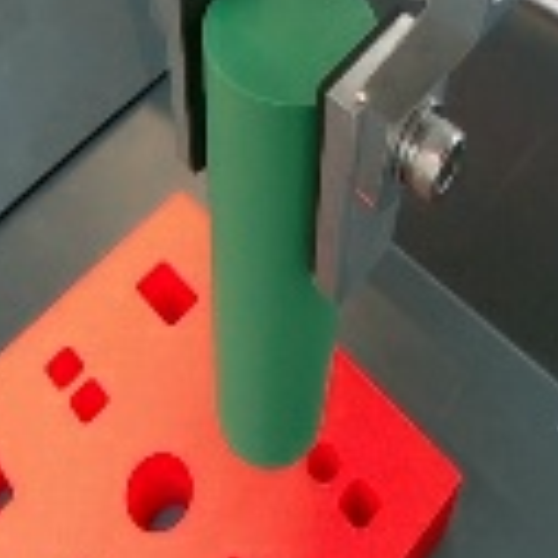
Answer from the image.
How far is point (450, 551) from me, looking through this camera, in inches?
15 inches
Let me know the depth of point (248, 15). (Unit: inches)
5 inches
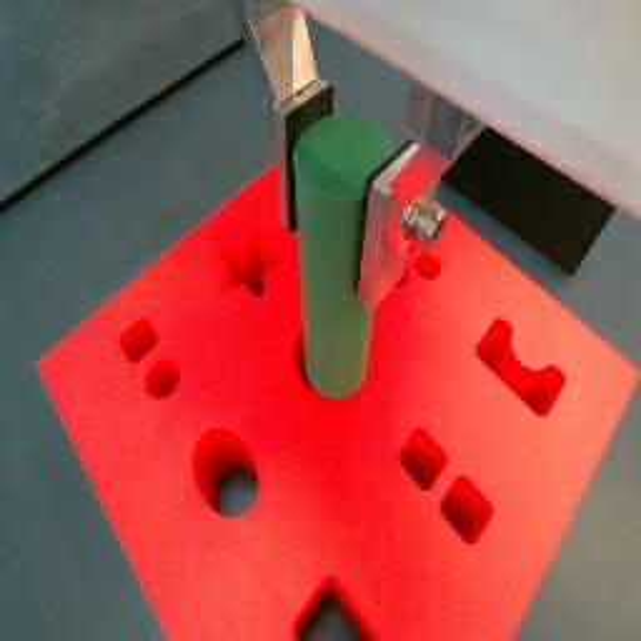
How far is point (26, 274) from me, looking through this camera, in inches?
12 inches
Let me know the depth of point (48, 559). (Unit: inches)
8 inches
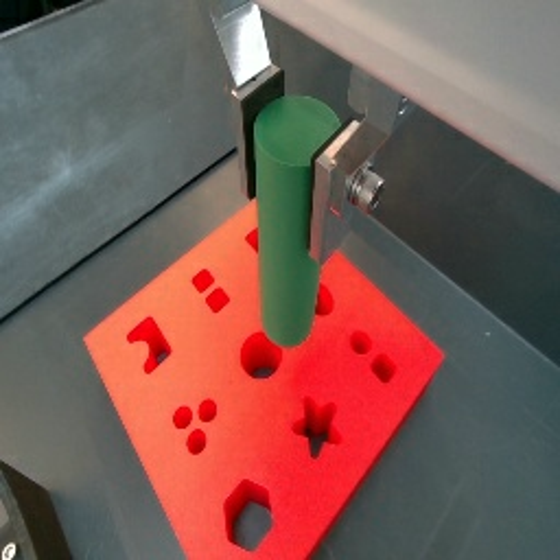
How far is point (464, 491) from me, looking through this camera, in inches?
11 inches
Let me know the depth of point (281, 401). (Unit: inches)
11 inches
